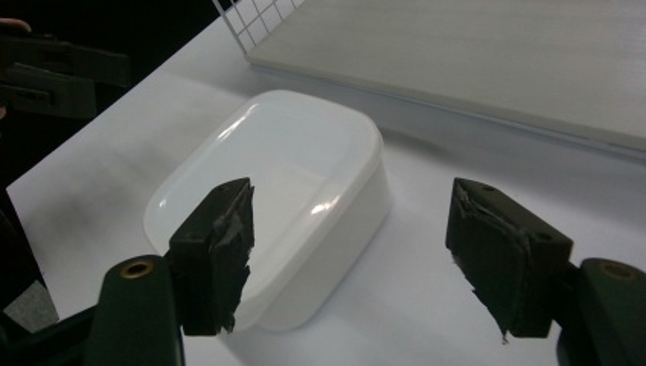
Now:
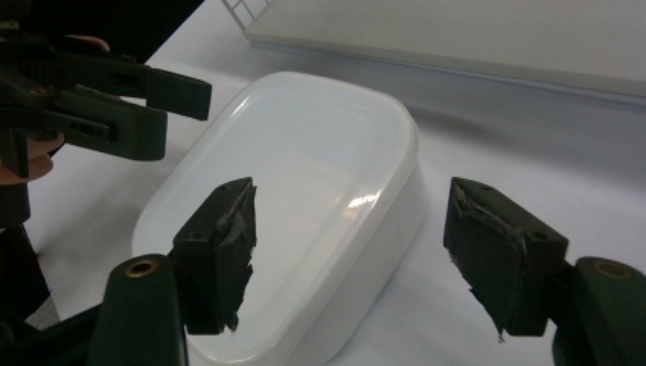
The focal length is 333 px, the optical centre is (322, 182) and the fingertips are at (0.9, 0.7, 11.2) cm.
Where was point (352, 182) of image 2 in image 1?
[324, 181]
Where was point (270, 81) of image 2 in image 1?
[266, 97]
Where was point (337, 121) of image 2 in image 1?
[319, 132]
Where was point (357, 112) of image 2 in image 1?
[335, 125]
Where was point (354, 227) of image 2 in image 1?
[319, 217]
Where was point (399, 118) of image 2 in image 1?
[369, 131]
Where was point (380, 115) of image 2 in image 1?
[353, 129]
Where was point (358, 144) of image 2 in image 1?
[333, 151]
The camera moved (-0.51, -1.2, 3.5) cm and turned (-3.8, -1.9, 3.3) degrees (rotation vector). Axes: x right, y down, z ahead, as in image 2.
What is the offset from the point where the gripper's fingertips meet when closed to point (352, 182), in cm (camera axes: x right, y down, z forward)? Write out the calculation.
Same point in image 1: (324, 181)
Lens distortion: small
Without the rotation = (324, 181) rotated by (3.8, 1.9, -3.3) degrees = (334, 158)
Parallax in y = 158 - 182 = -24 px
Pixels from centre = 158 - 182 = -24 px
Depth = (focal length * move down - pixels from centre * move ahead) / parallax = (333 * (-1.2) - (-24) * 3.5) / (-24) = (-399.6 - (-84)) / (-24) = -315.6 / (-24) = 13.2 cm
Right of the camera = (x - centre x) * depth / focal length = (352 - 322) * 13.2 / 333 = 1.2 cm
Down from the camera = (y - centre y) * depth / focal length = (182 - 182) * 13.2 / 333 = 0.0 cm
From the fingertips = (right, down, depth) - fingertips = (1.2, 0.0, 13.2) - (0.9, 0.7, 11.2) = (0.3, -0.7, 2.0) cm
Would the fingertips close on that exact spot? no
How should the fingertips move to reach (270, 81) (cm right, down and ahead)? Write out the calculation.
Same point in image 1: (266, 97)
Lens distortion: small
Without the rotation = (266, 97) rotated by (3.8, 1.9, -3.3) degrees = (271, 77)
Parallax in y = 77 - 81 = -4 px, too small to triangulate
Depth by eye ~ 18.1 cm
Right of the camera = (x - centre x) * depth / focal length = (270 - 322) * 18.1 / 333 = -2.8 cm
Down from the camera = (y - centre y) * depth / focal length = (81 - 182) * 18.1 / 333 = -5.5 cm
From the fingertips = (right, down, depth) - fingertips = (-2.8, -5.5, 18.1) - (0.9, 0.7, 11.2) = (-3.7, -6.2, 6.9) cm
Would the fingertips close on that exact spot? no
